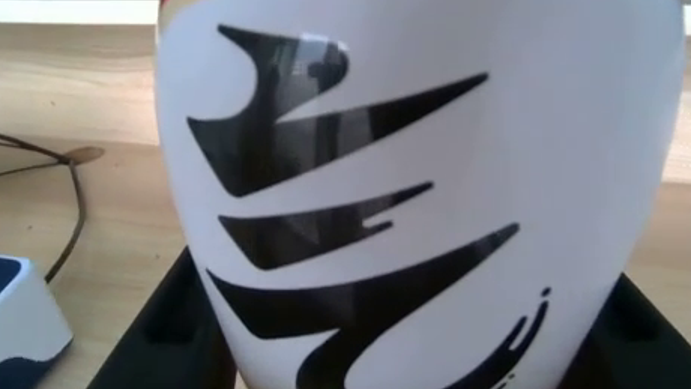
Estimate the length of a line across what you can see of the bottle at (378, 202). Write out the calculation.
Real span ≈ 6.5 cm
Edge pixels: (178, 202), (651, 202)
Apparent span = 651 - 178 = 473 px
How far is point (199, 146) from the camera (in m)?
0.063
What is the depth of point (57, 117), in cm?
58.4
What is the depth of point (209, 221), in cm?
6.8
